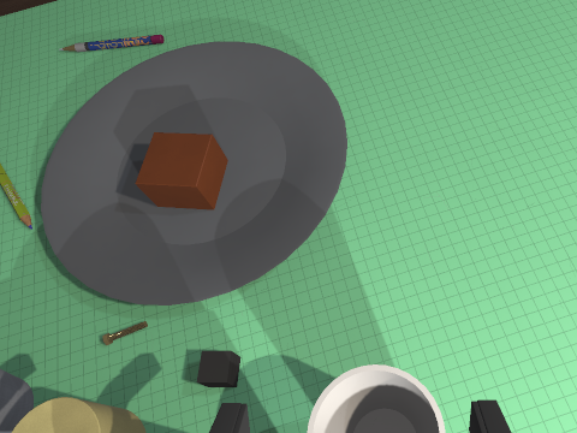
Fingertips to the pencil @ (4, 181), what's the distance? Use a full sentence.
Measured at the fingertips, my distance to the pencil @ (4, 181) is 445mm.
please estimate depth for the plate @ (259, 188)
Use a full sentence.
In this image, the depth of the plate @ (259, 188) is roughly 414mm.
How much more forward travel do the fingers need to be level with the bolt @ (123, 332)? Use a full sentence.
Projected onto the approach axis, the distance from the fingertips to the bolt @ (123, 332) comes to 205mm.
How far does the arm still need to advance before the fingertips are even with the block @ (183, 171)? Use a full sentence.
The remaining forward travel before the fingers are even with the block @ (183, 171) is 263mm.
